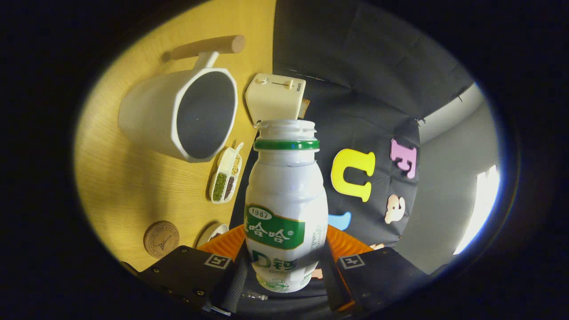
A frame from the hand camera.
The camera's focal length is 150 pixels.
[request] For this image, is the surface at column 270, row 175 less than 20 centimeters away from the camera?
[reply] yes
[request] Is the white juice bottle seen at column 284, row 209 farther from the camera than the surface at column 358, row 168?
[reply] no
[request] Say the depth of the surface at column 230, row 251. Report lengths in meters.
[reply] 0.082
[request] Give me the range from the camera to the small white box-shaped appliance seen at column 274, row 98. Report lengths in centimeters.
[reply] 39.7
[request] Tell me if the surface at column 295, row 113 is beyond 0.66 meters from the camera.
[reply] no
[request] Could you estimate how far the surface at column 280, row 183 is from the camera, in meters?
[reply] 0.078
